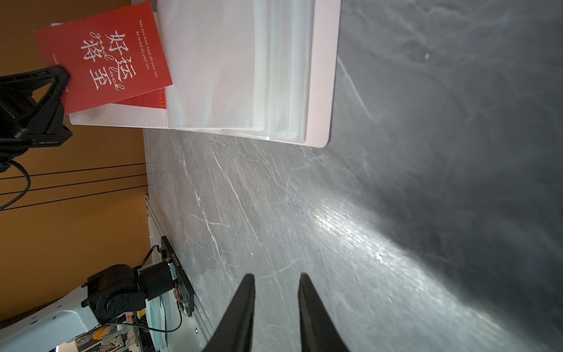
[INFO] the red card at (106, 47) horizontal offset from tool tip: left 21.5 cm
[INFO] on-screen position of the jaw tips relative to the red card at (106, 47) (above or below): below
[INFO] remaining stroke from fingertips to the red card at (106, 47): 22.2 cm
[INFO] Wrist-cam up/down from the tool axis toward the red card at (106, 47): up
